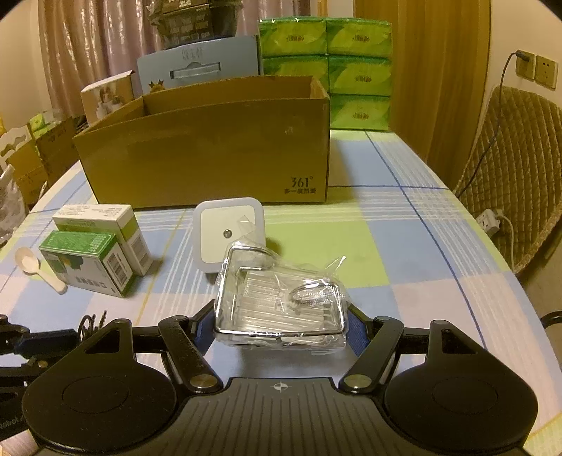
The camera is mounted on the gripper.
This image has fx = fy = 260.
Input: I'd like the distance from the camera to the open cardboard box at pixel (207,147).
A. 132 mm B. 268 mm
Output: B
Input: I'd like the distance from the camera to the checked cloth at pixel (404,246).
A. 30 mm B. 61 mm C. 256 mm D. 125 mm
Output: C
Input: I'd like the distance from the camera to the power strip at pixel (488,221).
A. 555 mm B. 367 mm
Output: A
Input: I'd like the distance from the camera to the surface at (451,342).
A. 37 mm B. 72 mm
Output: B
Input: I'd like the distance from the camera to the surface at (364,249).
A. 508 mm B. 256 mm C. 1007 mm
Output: B
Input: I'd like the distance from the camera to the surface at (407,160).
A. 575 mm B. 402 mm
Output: B
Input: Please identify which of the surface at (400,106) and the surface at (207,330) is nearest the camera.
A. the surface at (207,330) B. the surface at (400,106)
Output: A
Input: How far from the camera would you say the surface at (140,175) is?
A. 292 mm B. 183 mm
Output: A
